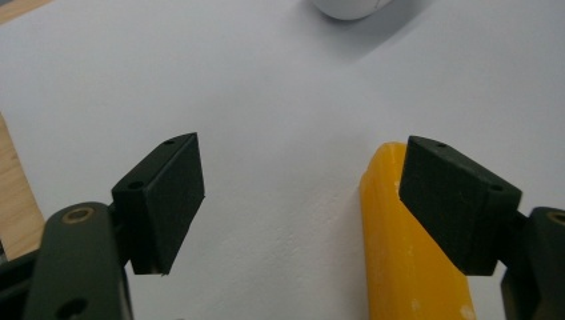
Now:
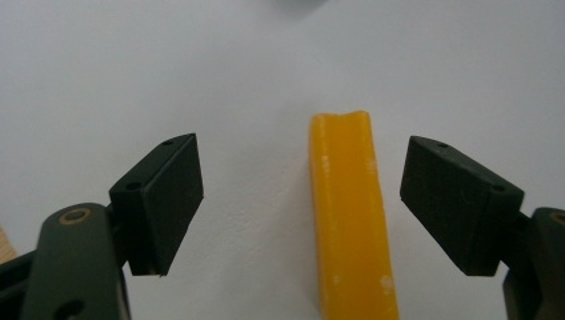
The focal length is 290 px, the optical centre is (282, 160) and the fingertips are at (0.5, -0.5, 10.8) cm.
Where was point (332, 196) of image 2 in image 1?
[406, 220]
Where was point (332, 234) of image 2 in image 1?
[407, 258]
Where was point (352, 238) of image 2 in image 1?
[429, 263]
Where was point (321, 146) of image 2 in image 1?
[392, 172]
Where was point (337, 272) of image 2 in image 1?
[416, 298]
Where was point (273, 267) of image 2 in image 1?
[322, 296]
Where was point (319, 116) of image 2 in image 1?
[389, 144]
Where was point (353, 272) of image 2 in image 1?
[432, 299]
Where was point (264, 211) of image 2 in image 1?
[313, 237]
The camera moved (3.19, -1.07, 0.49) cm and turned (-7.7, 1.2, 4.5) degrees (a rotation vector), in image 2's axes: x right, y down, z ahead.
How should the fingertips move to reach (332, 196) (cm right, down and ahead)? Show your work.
In image 1: (406, 220)
Lens distortion: small
Without the rotation = (406, 220) rotated by (7.7, -1.2, -4.5) degrees = (400, 171)
Disparity in x = 400 − 332 = 68 px
Pixels from centre = 400 − 282 = 118 px
Depth = (focal length × move right − pixels from centre × move ahead) / disparity = (290 × 3.19 − 118 × 0.49) / 68 = (925.1 − 57.82) / 68 = 867.28 / 68 = 12.8 cm
Right of the camera = (x − centre x) × depth / focal length = (332 − 282) × 12.8 / 290 = 2.2 cm
Down from the camera = (y − centre y) × depth / focal length = (196 − 160) × 12.8 / 290 = 1.6 cm
Offset = (right, down, depth) − fingertips = (2.2, 1.6, 12.8) − (0.5, -0.5, 10.8) = (1.7, 2.1, 2.0) cm
Is that point where the fingertips would close? no
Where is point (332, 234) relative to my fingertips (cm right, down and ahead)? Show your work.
In image 1: (407, 258)
Lens distortion: small
Without the rotation = (407, 258) rotated by (7.7, -1.2, -4.5) degrees = (401, 206)
Disparity in x = 401 − 332 = 69 px
Pixels from centre = 401 − 282 = 119 px
Depth = (focal length × move right − pixels from centre × move ahead) / disparity = (290 × 3.19 − 119 × 0.49) / 69 = (925.1 − 58.31) / 69 = 866.79 / 69 = 12.6 cm
Right of the camera = (x − centre x) × depth / focal length = (332 − 282) × 12.6 / 290 = 2.2 cm
Down from the camera = (y − centre y) × depth / focal length = (234 − 160) × 12.6 / 290 = 3.2 cm
Offset = (right, down, depth) − fingertips = (2.2, 3.2, 12.6) − (0.5, -0.5, 10.8) = (1.7, 3.7, 1.8) cm
Is that point where the fingertips would close? no
